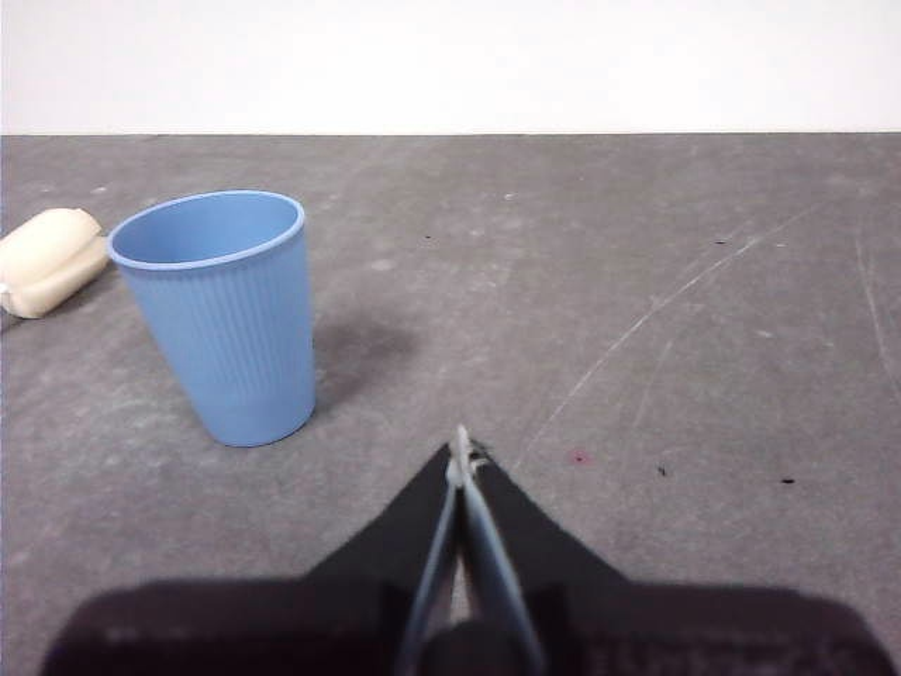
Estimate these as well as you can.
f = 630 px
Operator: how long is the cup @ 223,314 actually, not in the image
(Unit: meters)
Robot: 0.120
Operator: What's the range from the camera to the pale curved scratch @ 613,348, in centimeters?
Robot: 36.7
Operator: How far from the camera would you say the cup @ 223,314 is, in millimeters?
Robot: 262
